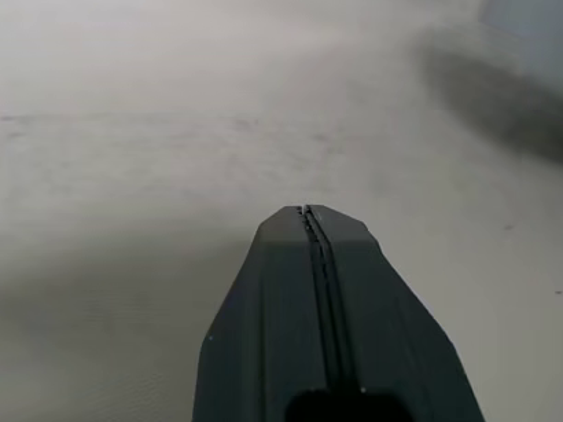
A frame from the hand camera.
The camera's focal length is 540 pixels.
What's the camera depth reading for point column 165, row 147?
around 5.9 inches
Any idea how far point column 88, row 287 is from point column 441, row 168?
around 4.2 inches
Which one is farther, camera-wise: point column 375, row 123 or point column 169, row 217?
point column 375, row 123
